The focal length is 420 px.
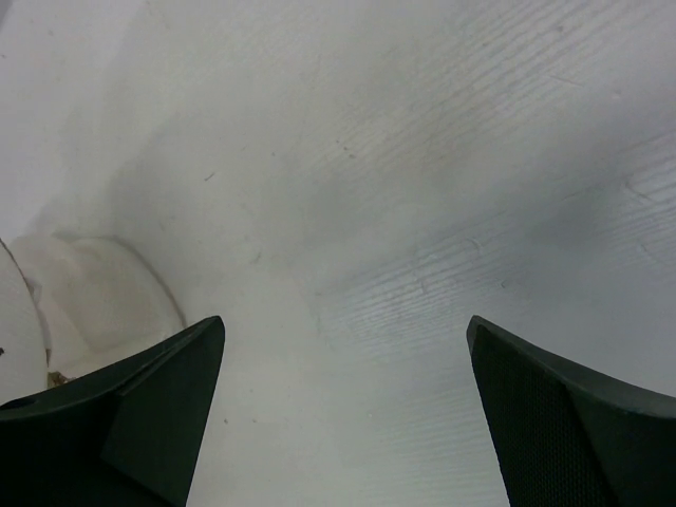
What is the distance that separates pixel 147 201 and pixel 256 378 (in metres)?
0.15

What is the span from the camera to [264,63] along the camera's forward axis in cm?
21.2

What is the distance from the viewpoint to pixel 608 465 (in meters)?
0.07

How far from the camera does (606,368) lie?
183 millimetres

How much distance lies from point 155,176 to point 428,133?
0.19 metres

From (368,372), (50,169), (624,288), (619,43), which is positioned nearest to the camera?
(619,43)

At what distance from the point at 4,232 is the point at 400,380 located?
1.336 feet

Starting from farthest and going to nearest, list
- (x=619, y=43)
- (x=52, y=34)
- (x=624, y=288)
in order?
(x=52, y=34), (x=624, y=288), (x=619, y=43)

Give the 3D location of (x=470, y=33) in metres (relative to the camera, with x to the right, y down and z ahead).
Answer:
(0.050, -0.091, 0.165)

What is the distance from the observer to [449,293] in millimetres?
206

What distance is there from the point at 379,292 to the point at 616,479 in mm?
162

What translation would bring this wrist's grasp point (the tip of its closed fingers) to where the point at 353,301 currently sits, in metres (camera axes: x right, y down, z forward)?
(0.005, 0.005, 0.085)

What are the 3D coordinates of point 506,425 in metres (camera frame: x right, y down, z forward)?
(0.043, 0.044, 0.111)

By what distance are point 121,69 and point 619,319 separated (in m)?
0.31

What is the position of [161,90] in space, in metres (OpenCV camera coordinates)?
(-0.113, -0.103, 0.250)

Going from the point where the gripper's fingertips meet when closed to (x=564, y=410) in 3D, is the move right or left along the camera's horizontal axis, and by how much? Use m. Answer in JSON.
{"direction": "right", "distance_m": 0.044}

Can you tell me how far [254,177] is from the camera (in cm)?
23.8

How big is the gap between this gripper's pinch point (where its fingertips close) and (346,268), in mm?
81

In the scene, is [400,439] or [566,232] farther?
[400,439]

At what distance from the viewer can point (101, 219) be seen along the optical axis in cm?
31.9

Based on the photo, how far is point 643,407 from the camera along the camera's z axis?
0.07 metres

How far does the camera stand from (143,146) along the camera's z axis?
10.71 inches

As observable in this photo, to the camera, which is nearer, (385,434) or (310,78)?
(310,78)

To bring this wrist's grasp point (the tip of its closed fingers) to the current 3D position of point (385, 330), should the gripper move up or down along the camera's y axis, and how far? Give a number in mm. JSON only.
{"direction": "down", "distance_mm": 21}

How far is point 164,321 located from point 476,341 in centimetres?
24.5

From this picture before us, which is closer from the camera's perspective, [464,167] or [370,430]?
[464,167]

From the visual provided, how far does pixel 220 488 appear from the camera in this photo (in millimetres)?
368
